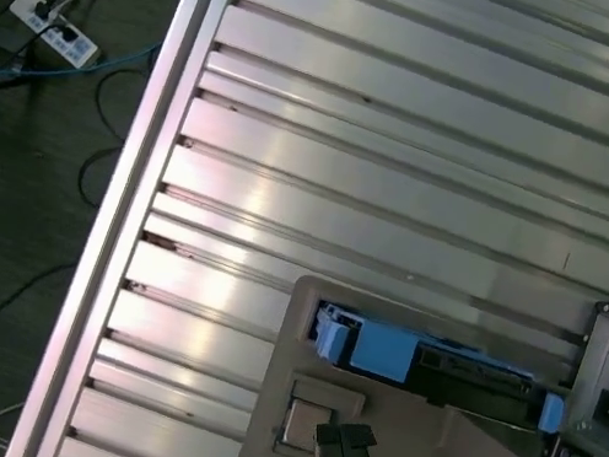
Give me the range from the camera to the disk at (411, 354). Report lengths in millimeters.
It's about 216 millimeters away.
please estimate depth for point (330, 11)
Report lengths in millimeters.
It's about 401 millimeters away.
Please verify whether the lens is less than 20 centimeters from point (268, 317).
No.
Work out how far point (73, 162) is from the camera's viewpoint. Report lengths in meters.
I'd say 1.225 meters.
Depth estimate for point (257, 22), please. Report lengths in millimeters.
It's 399 millimeters away.
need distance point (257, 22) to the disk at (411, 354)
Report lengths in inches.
Somewhere around 11.8 inches.
